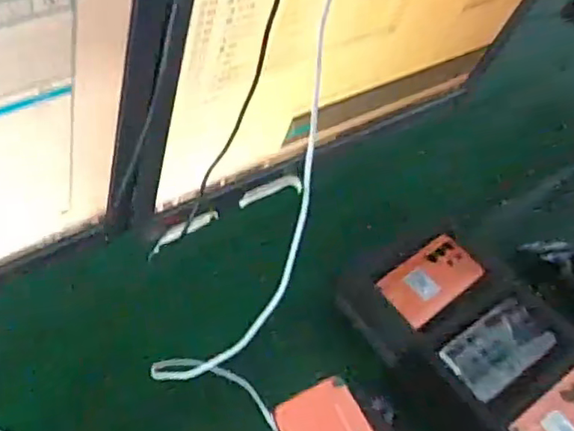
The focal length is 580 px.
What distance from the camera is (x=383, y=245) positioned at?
968mm

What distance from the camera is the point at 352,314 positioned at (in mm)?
960

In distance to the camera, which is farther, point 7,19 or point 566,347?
point 566,347

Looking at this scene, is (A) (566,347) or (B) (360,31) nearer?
(B) (360,31)

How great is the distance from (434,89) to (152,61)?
342mm

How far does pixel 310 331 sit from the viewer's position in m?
0.988

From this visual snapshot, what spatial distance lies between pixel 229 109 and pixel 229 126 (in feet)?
0.057

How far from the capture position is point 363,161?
0.958m

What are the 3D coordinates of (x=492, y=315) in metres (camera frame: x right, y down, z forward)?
(0.275, 0.133, 0.930)

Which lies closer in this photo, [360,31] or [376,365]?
[360,31]

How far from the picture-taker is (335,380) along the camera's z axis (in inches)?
23.33

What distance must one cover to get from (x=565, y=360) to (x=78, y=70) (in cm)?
83.7

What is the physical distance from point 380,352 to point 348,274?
117mm

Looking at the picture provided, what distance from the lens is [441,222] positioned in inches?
39.61

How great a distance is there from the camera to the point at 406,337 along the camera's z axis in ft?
2.946

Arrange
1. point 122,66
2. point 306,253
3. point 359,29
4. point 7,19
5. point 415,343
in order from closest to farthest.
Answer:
point 7,19 → point 122,66 → point 359,29 → point 415,343 → point 306,253

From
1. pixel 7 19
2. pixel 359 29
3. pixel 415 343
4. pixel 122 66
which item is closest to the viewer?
pixel 7 19

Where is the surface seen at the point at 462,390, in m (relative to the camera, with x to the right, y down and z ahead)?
(0.207, 0.214, 0.833)

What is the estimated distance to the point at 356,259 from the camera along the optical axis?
947 mm

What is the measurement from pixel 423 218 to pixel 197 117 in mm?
693

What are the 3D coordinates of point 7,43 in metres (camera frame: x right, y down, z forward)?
(-0.113, -0.070, 0.212)

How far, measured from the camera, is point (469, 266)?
0.955m

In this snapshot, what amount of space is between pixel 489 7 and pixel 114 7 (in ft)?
1.166
